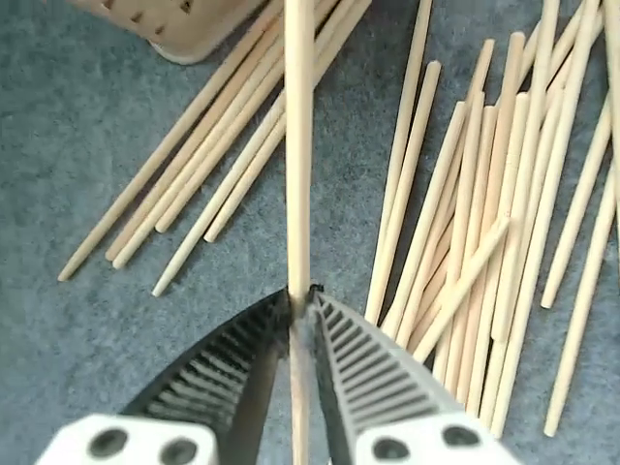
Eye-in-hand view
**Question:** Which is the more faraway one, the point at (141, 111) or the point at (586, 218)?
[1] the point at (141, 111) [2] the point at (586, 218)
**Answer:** 1

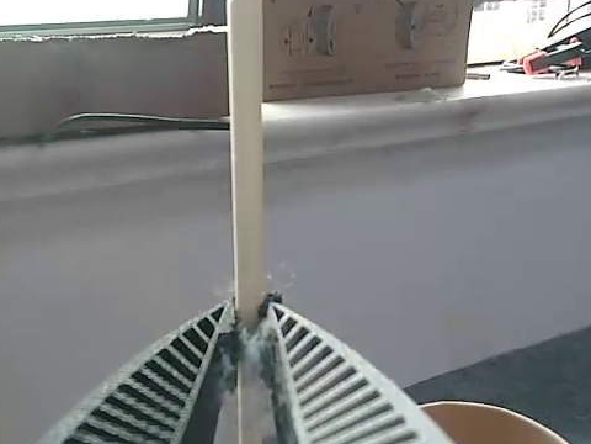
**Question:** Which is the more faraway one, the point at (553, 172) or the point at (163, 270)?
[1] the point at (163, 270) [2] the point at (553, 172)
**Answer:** 2

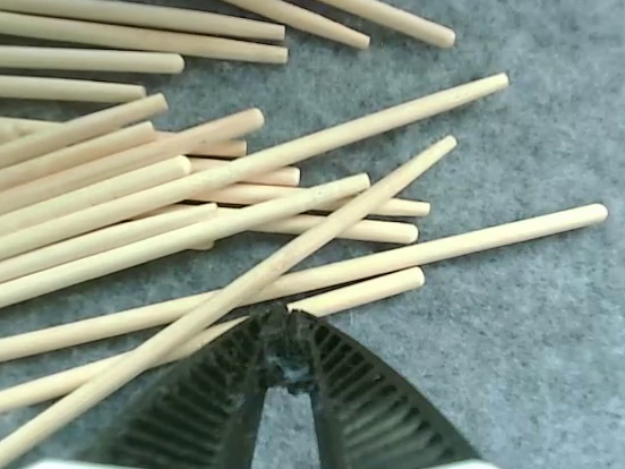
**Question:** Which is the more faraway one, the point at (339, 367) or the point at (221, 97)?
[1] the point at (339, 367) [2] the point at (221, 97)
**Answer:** 2

